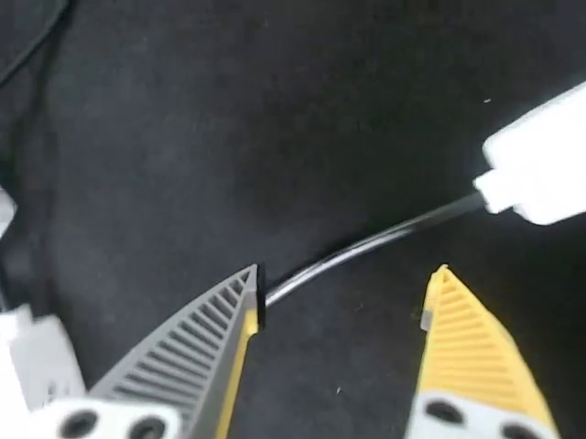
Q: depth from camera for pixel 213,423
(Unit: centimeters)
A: roughly 8.4 centimetres
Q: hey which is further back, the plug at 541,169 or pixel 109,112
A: pixel 109,112
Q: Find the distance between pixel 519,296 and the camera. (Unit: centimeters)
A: roughly 13.6 centimetres
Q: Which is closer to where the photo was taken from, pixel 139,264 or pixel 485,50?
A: pixel 485,50
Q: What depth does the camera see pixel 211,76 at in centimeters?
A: roughly 14.0 centimetres
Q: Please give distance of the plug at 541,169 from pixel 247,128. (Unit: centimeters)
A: roughly 8.9 centimetres
